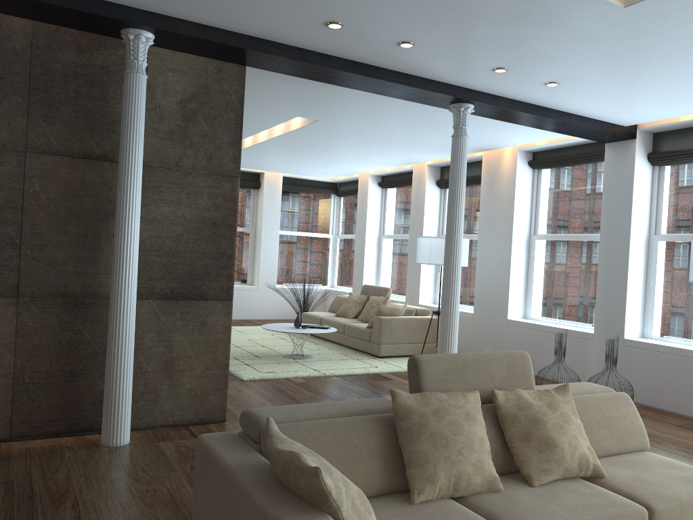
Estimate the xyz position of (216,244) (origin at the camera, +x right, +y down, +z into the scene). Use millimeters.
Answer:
(-1042, -127, 4801)

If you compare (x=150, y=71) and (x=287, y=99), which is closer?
(x=150, y=71)

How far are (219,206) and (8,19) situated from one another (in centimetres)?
190

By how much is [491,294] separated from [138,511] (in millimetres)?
6257

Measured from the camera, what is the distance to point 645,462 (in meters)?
3.25

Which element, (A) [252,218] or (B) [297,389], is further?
(A) [252,218]

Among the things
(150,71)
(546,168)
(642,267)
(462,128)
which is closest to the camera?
(150,71)

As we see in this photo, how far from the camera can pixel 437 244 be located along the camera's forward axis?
7.78m

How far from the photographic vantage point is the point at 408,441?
8.65ft

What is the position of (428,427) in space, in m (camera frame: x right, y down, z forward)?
(0.36, 0.74, 2.66)

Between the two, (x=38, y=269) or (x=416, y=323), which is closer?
(x=38, y=269)

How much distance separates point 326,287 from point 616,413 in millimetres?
10051

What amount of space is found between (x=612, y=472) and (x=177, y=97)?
385 centimetres

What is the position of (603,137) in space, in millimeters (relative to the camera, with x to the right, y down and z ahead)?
(2851, -1364, 6663)

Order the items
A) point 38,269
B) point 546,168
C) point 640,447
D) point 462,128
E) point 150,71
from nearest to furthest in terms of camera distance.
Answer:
point 640,447, point 38,269, point 150,71, point 462,128, point 546,168

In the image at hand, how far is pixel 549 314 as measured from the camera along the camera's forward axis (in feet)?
26.3

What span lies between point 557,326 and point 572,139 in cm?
234

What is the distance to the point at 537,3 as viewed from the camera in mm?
3610

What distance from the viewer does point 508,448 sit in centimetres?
299

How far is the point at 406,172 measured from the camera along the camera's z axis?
10985 millimetres

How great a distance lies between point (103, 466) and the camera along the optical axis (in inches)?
149

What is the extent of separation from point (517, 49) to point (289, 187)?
861cm

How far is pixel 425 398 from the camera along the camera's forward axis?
2.78 m
